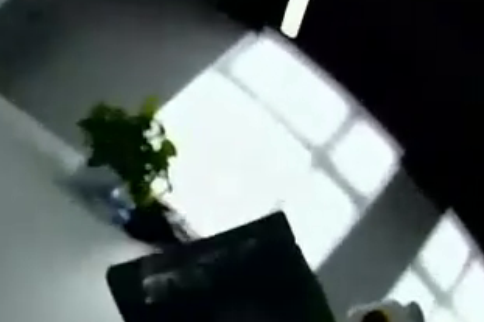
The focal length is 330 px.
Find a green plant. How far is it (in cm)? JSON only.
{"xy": [125, 142], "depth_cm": 100.9}
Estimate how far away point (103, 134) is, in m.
0.986
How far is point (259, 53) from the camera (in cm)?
250.2
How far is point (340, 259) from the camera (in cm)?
228.8
